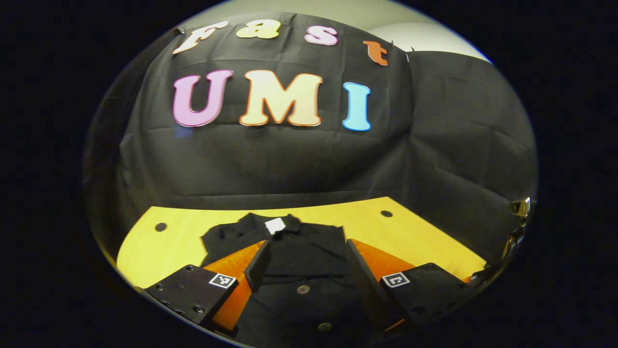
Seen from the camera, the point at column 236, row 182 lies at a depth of 0.62 metres.
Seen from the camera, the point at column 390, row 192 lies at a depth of 0.95 metres.
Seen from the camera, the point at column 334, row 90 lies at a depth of 0.59 metres.
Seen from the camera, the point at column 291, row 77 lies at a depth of 0.52 metres.
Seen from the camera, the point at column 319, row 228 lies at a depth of 0.43 metres.
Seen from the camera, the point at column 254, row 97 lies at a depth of 0.52 metres.
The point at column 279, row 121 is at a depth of 0.59 metres.
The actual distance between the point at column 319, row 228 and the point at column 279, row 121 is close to 0.49 metres.
